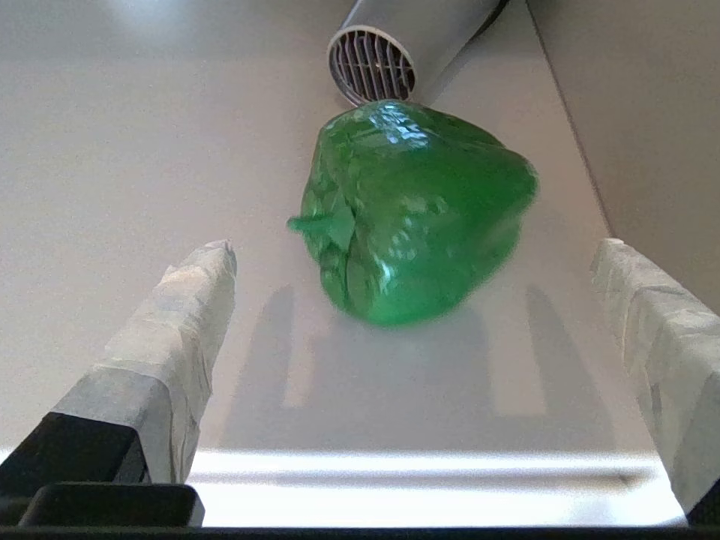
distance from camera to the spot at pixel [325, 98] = 0.276 metres
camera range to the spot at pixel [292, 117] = 0.270 metres
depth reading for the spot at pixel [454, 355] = 0.191 metres
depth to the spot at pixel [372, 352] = 0.193 metres
